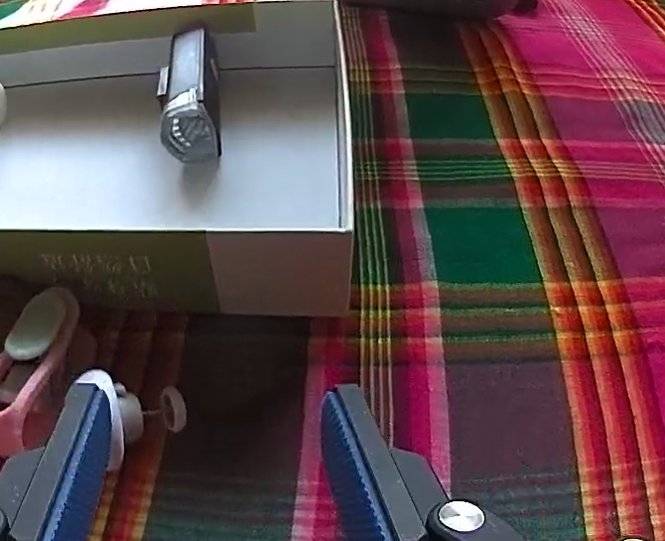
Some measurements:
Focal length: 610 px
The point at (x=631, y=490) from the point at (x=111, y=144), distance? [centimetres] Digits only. 22.8
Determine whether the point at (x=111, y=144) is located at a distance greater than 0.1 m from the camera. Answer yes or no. yes
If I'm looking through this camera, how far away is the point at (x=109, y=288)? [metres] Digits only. 0.169
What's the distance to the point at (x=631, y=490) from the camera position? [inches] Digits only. 5.8
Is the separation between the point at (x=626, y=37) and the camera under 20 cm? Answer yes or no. no
